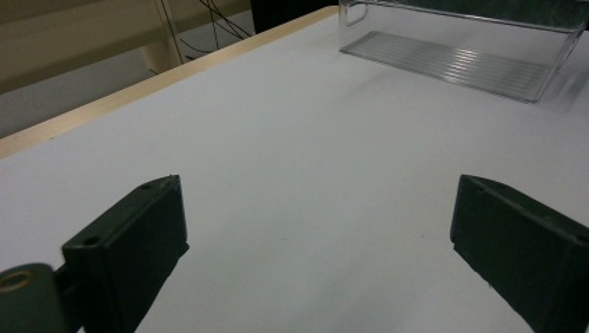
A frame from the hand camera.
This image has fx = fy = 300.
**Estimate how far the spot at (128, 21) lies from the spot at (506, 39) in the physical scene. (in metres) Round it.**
1.63

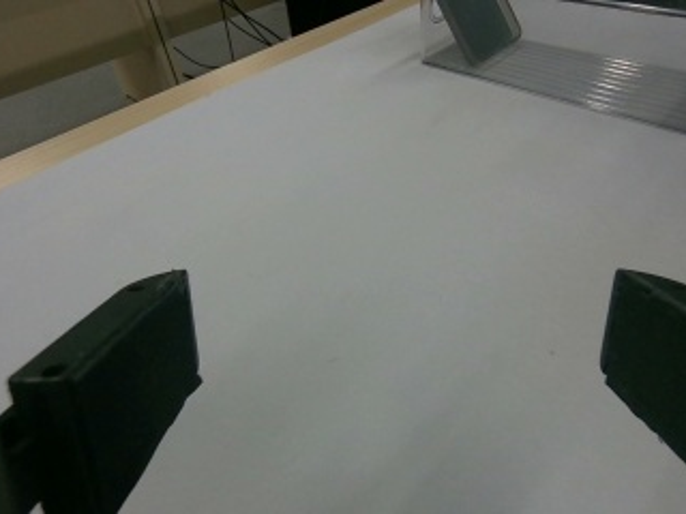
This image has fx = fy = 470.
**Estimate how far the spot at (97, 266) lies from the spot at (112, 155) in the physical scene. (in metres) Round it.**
0.13

